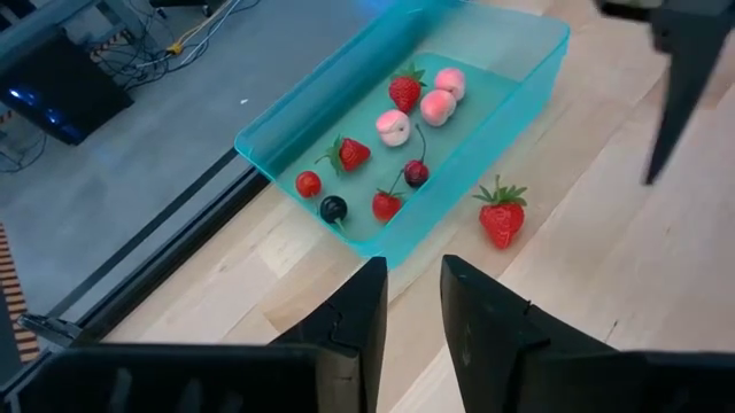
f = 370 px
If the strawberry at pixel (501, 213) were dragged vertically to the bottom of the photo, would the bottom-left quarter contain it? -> No.
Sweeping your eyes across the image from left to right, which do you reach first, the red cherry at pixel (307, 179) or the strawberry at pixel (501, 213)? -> The red cherry.
